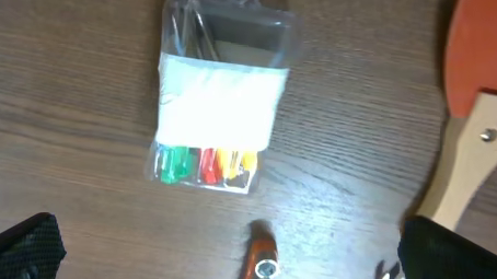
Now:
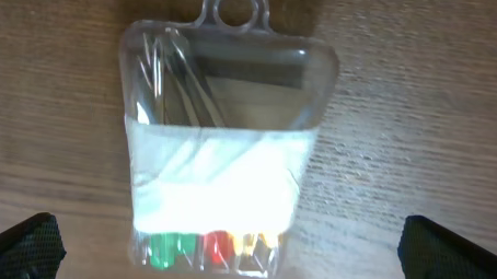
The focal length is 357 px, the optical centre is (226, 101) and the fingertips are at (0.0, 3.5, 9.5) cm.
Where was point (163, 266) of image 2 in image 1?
[170, 181]
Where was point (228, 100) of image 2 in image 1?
[227, 54]
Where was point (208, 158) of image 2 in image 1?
[215, 84]
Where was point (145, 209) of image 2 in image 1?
[167, 123]
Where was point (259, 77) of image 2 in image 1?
[250, 39]
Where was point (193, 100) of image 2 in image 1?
[203, 50]
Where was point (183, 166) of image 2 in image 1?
[198, 89]
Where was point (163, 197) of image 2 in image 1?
[181, 113]
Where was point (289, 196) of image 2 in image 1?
[267, 119]
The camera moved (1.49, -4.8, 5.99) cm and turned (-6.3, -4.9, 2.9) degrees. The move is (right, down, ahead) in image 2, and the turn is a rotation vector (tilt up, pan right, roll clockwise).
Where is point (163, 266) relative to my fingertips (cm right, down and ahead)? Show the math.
Same point in image 1: (170, 181)
Lens distortion: small
With the camera's turn undone = (170, 181) rotated by (6.3, 4.9, -2.9) degrees = (205, 142)
Disparity in y = 142 - 266 = -124 px
Pixels from centre = 142 - 101 = 41 px
Depth = (focal length · move down - pixels from centre · move ahead) / disparity = (357 · (-4.8) - 41 · 5.99) / (-124) = (-1713.6 - 245.59) / (-124) = -1959.19 / (-124) = 15.8 cm
Right of the camera = (x - centre x) · depth / focal length = (163 - 226) · 15.8 / 357 = -2.8 cm
Down from the camera = (y - centre y) · depth / focal length = (266 - 101) · 15.8 / 357 = 7.3 cm
From the fingertips = (right, down, depth) - fingertips = (-2.8, 7.3, 15.8) - (0.0, 3.5, 9.5) = (-2.8, 3.8, 6.3) cm
Between the fingers? no
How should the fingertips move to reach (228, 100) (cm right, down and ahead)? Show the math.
Same point in image 1: (227, 54)
Lens distortion: small
With the camera's turn undone = (227, 54) rotated by (6.3, 4.9, -2.9) degrees = (255, 12)
Disparity in y = 12 - 100 = -88 px
Pixels from centre = 12 - 101 = -89 px
Depth = (focal length · move down - pixels from centre · move ahead) / disparity = (357 · (-4.8) - (-89) · 5.99) / (-88) = (-1713.6 - (-533.11)) / (-88) = -1180.49 / (-88) = 13.4 cm
Right of the camera = (x - centre x) · depth / focal length = (228 - 226) · 13.4 / 357 = 0.1 cm
Down from the camera = (y - centre y) · depth / focal length = (100 - 101) · 13.4 / 357 = 0.0 cm
From the fingertips = (right, down, depth) - fingertips = (0.1, 0.0, 13.4) - (0.0, 3.5, 9.5) = (0.1, -3.5, 3.9) cm
Between the fingers? no
